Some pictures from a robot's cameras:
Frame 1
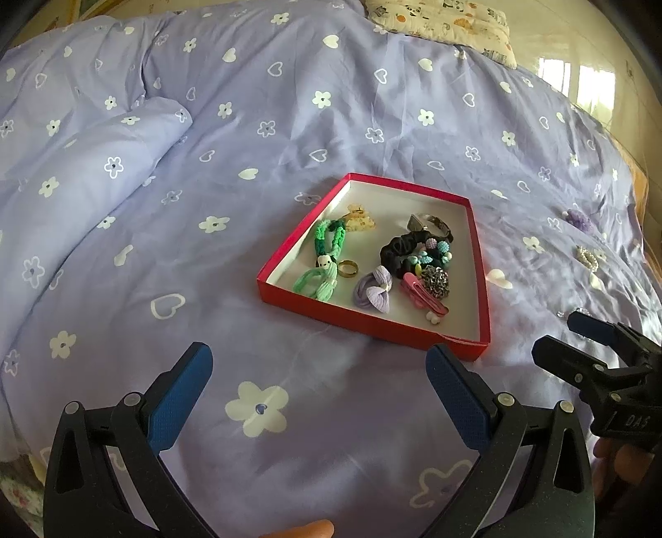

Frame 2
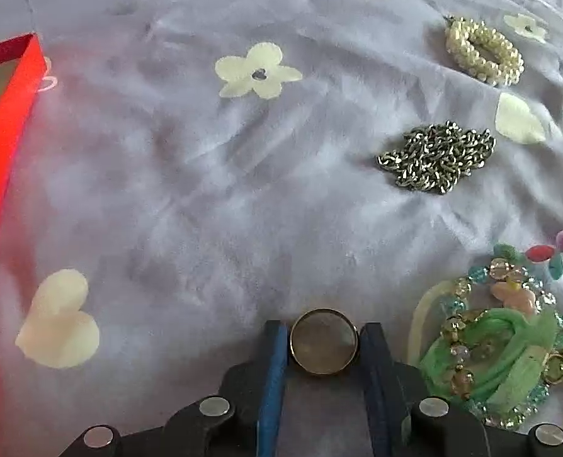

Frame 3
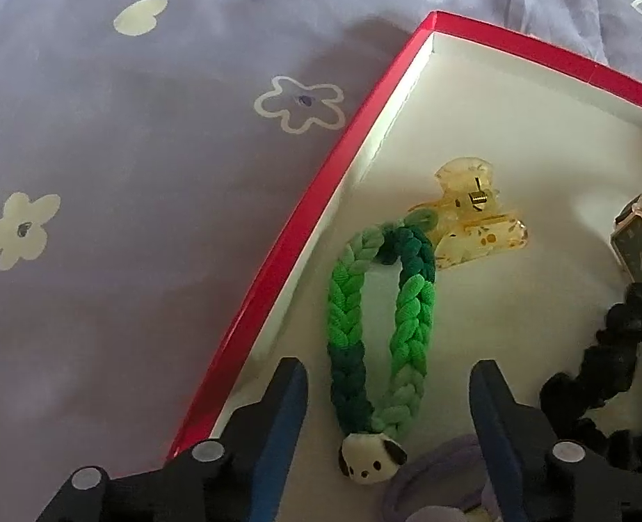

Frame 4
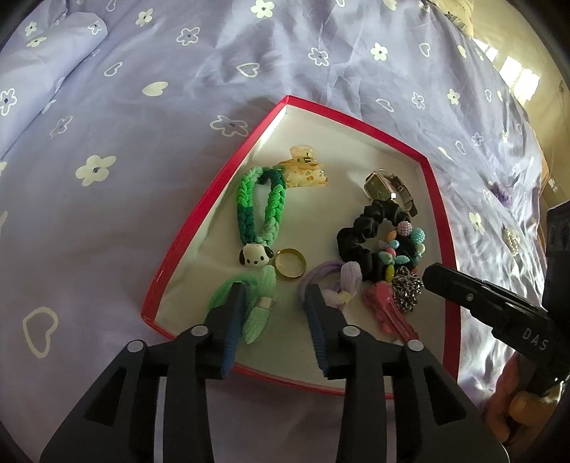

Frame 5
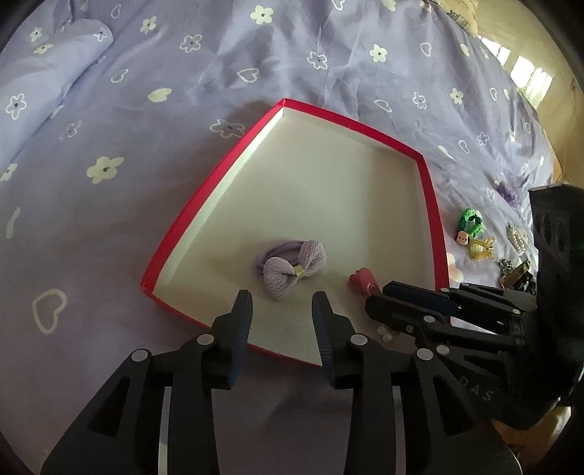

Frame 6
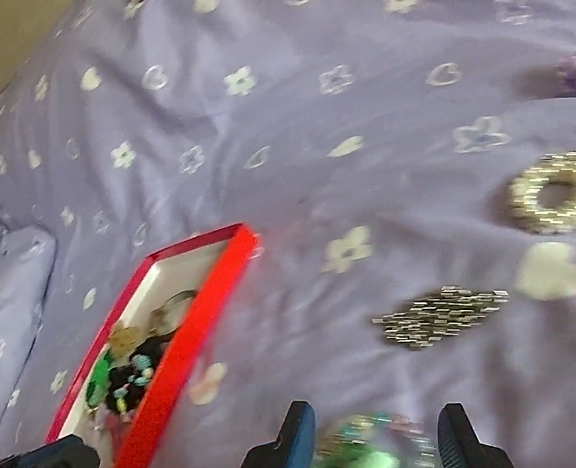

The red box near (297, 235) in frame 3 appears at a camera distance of 14 cm.
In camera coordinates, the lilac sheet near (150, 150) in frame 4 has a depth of 17 cm.
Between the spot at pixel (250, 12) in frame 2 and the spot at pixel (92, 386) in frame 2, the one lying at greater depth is the spot at pixel (250, 12) in frame 2.
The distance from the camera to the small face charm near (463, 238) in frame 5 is 21 cm.
